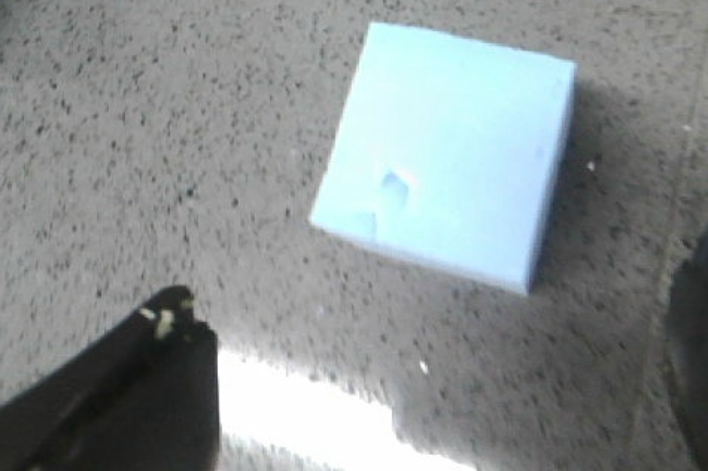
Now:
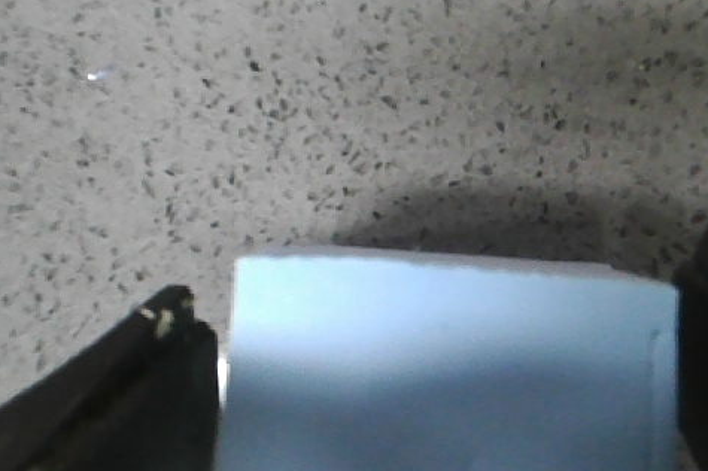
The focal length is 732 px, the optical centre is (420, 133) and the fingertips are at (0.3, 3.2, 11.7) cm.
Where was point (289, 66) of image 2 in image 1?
out of view
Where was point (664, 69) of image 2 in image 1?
[629, 15]
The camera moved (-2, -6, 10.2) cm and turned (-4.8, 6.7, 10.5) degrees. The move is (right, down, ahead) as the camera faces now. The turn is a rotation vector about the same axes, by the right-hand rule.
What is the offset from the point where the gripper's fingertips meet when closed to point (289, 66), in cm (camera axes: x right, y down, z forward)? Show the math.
Match in image 1: out of view, so can't triangulate
Estimated depth ≈ 16.6 cm
Right of the camera = (x - centre x) * depth / focal length = (289 - 420) * 16.6 / 732 = -3.0 cm
Down from the camera = (y - centre y) * depth / focal length = (66 - 133) * 16.6 / 732 = -1.5 cm
From the fingertips = (right, down, depth) - fingertips = (-3.0, -1.5, 16.6) - (0.3, 3.2, 11.7) = (-3.3, -4.7, 4.9) cm
Between the fingers? no
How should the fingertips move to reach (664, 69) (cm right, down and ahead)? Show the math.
Match in image 1: (629, 15)
Lens distortion: small
With the camera's turn undone = (629, 15) rotated by (4.8, -6.7, -10.5) degrees = (512, -73)
Shift in x = 512 - 664 = -152 px
Pixels from centre = 512 - 420 = 92 px
Depth = (focal length * move right - pixels from centre * move ahead) / shift = (732 * (-2) - 92 * 10.2) / (-152) = (-1464 - 938.4) / (-152) = -2402.4 / (-152) = 15.8 cm
Right of the camera = (x - centre x) * depth / focal length = (664 - 420) * 15.8 / 732 = 5.3 cm
Down from the camera = (y - centre y) * depth / focal length = (69 - 133) * 15.8 / 732 = -1.4 cm
From the fingertips = (right, down, depth) - fingertips = (5.3, -1.4, 15.8) - (0.3, 3.2, 11.7) = (5.0, -4.6, 4.1) cm
Between the fingers? no
